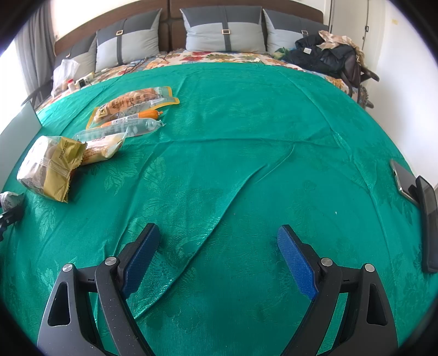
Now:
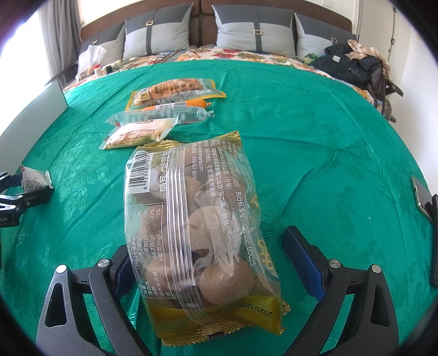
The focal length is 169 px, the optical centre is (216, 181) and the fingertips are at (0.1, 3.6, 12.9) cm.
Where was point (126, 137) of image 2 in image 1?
[83, 155]
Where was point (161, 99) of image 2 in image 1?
[118, 114]
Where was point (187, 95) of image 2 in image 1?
[141, 107]
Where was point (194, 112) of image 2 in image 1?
[144, 124]
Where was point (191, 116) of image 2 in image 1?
[142, 127]
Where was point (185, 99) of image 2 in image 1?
[138, 111]
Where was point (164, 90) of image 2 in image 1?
[121, 104]
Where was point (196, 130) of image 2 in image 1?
[146, 142]
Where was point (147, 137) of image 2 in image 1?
[99, 154]
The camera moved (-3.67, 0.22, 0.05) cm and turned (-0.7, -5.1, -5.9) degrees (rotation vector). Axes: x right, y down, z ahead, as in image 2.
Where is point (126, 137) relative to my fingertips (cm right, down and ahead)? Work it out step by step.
In image 1: (83, 155)
Lens distortion: too large to triangulate
Depth by eye: about 16.5 cm
Right of the camera: about -10.0 cm
Down from the camera: about -4.9 cm
Offset = (right, down, depth) - fingertips = (-10.0, -4.9, 16.5) - (0.1, 3.6, 12.9) = (-10.1, -8.5, 3.6) cm
Between the fingers? no
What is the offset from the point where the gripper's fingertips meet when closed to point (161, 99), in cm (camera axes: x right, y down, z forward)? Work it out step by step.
In image 1: (118, 114)
Lens distortion: too large to triangulate
Depth by eye: about 21.6 cm
Right of the camera: about -8.0 cm
Down from the camera: about -11.9 cm
Offset = (right, down, depth) - fingertips = (-8.0, -11.9, 21.6) - (0.1, 3.6, 12.9) = (-8.1, -15.5, 8.7) cm
Between the fingers? no
